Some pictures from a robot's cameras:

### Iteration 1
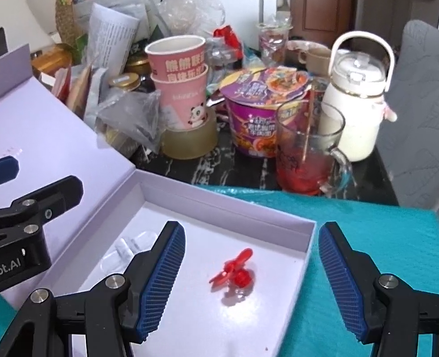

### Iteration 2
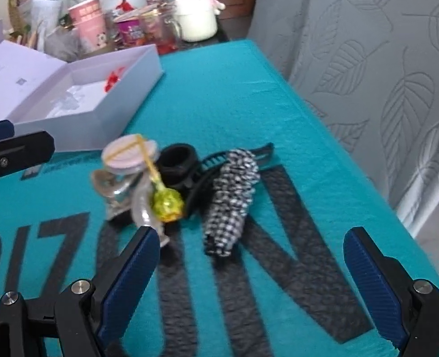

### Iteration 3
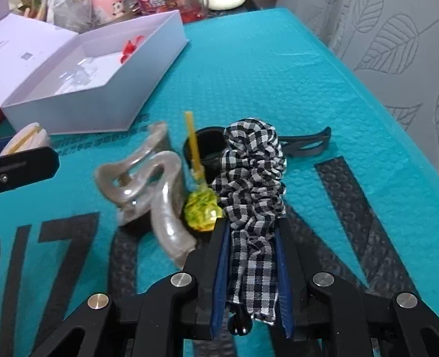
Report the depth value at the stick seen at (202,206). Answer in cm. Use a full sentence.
The stick seen at (202,206) lies at roughly 17.0 centimeters from the camera.

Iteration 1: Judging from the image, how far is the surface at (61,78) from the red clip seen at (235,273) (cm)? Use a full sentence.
Measured in 3D, the distance from the surface at (61,78) to the red clip seen at (235,273) is 37.5 centimeters.

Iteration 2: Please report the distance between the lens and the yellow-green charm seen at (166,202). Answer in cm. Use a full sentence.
The distance between the lens and the yellow-green charm seen at (166,202) is 22.1 centimeters.

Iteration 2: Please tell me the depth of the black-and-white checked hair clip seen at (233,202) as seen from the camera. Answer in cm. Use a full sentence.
The distance from the camera to the black-and-white checked hair clip seen at (233,202) is 21.2 centimeters.

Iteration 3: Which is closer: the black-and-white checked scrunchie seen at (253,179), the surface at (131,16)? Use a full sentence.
Of the surface at (131,16) and the black-and-white checked scrunchie seen at (253,179), the one nearer the lens is the black-and-white checked scrunchie seen at (253,179).

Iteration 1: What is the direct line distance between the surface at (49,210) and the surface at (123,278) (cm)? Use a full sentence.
The real-world distance between the surface at (49,210) and the surface at (123,278) is approximately 7.2 centimeters.

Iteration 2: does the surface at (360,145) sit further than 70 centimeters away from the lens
no

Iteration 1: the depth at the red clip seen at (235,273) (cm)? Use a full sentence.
The z-distance from the camera to the red clip seen at (235,273) is 25.7 centimeters.

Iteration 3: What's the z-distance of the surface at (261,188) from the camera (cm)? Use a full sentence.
Judging by eye, the surface at (261,188) is 11.6 centimeters from the camera.

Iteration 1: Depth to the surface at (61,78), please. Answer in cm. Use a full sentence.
From where the picture was taken, the surface at (61,78) is about 36.2 centimeters away.

